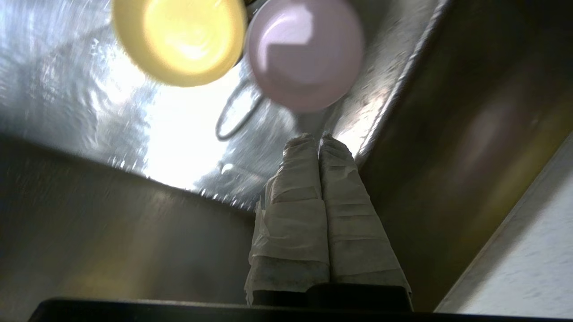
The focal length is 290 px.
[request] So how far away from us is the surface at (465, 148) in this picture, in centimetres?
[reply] 24.2
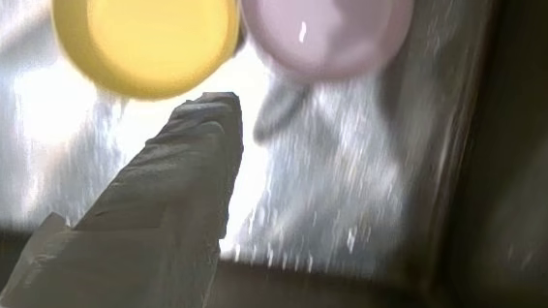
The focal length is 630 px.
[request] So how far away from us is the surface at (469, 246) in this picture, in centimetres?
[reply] 43.4
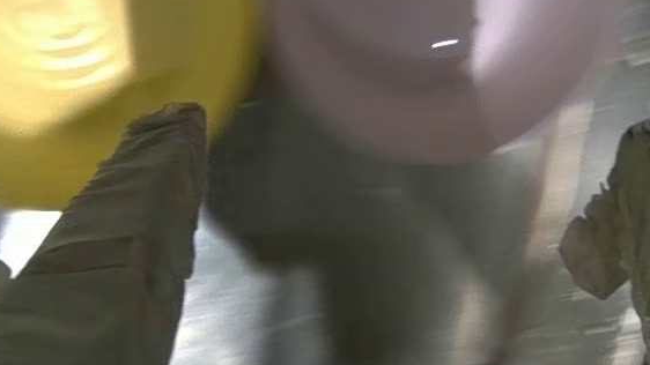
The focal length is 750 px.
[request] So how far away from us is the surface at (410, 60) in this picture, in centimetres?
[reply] 27.1
